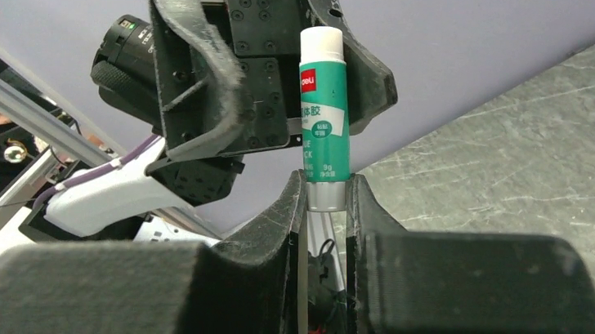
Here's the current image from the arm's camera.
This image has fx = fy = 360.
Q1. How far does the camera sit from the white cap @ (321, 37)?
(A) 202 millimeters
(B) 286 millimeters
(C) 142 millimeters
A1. C

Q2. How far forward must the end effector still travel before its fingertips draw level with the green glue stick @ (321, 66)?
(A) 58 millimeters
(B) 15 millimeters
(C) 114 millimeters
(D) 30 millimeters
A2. D

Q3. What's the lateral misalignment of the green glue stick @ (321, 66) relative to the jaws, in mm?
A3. left 5 millimeters

